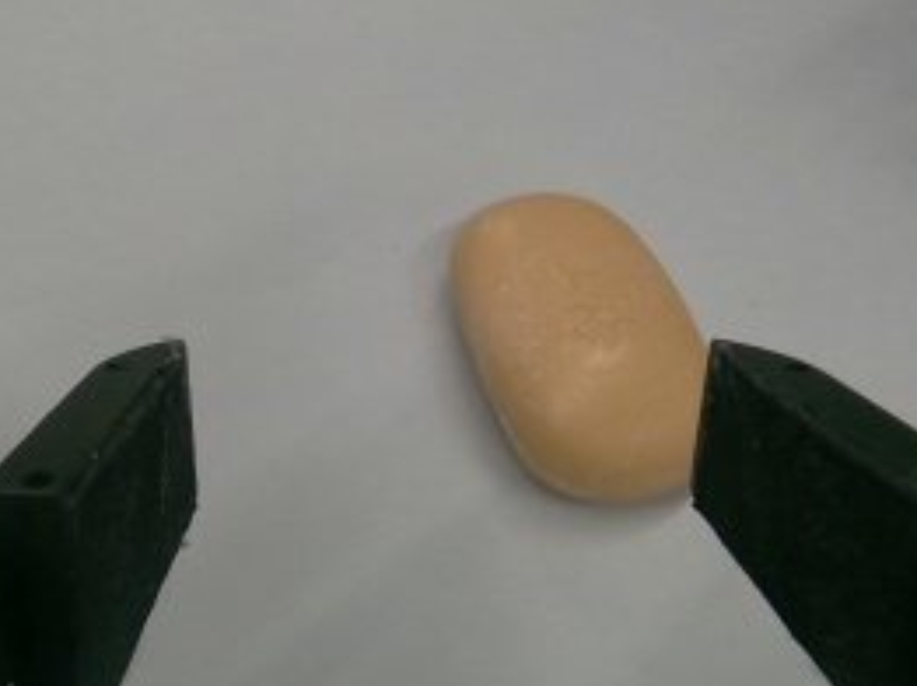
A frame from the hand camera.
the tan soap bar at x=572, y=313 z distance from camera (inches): 7.3
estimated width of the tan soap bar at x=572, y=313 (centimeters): 5.7
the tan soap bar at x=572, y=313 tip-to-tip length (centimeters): 8.6
